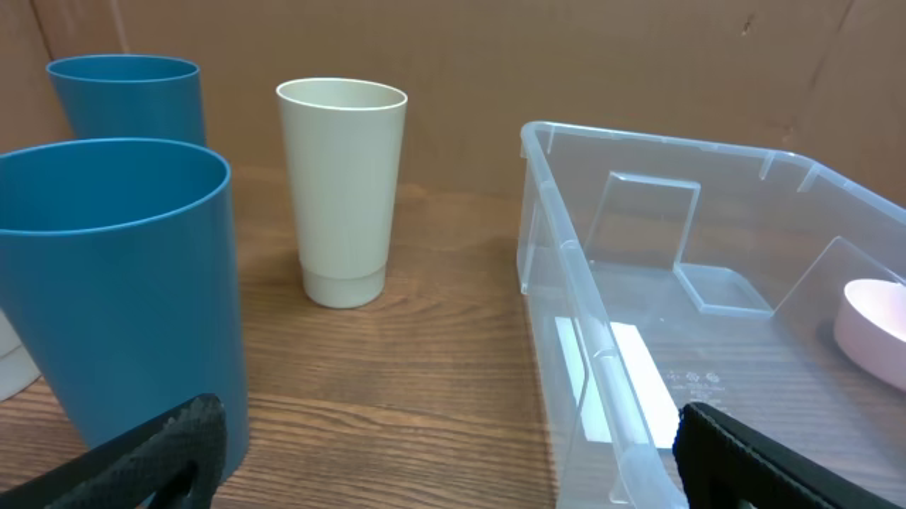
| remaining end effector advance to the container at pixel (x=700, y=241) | 34.0 cm. |
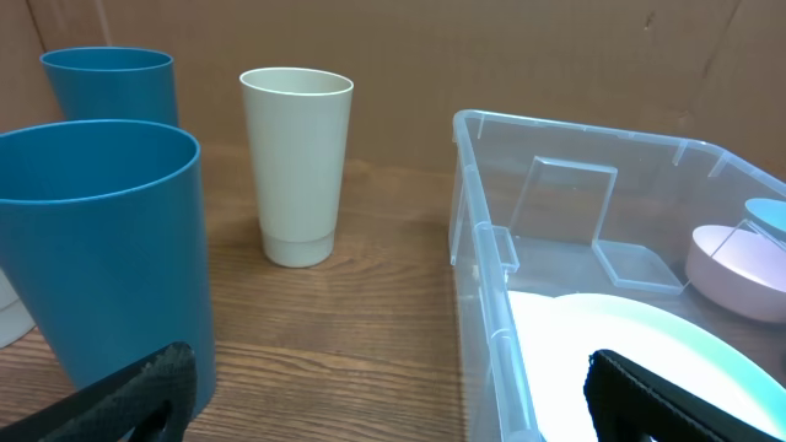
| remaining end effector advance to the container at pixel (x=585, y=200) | 33.7 cm. |
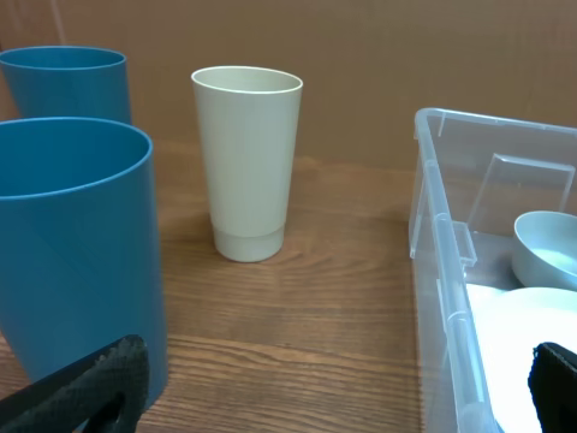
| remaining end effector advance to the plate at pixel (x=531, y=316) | 18.0 cm. |
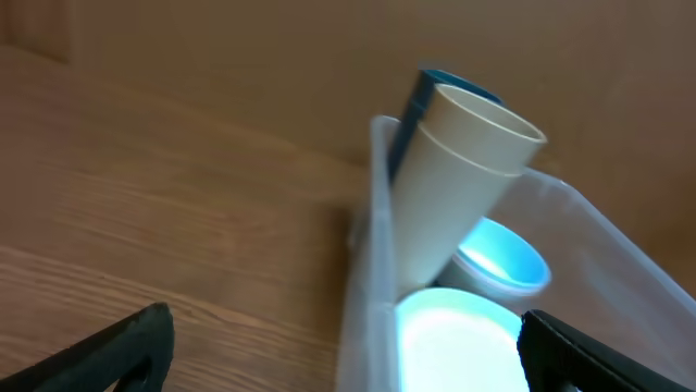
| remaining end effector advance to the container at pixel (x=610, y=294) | 20.3 cm. |
